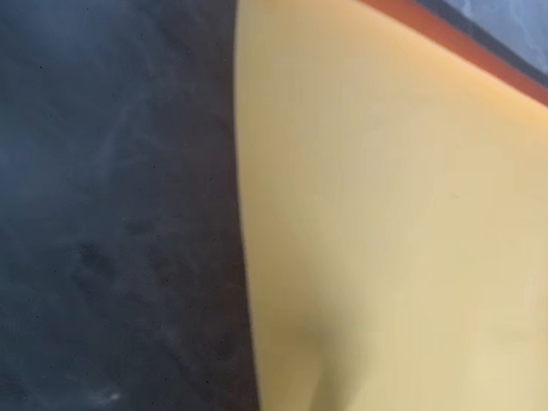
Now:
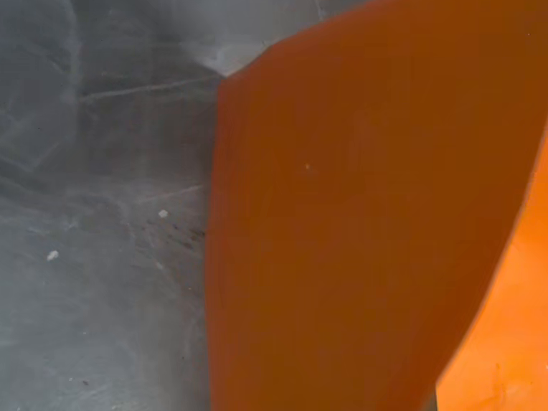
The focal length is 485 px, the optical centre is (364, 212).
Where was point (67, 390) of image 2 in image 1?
out of view
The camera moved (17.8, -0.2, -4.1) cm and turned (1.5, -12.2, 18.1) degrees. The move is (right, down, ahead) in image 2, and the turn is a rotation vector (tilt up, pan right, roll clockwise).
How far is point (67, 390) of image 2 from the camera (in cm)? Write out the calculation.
Match in image 1: out of view, so can't triangulate
Depth ≈ 18.1 cm
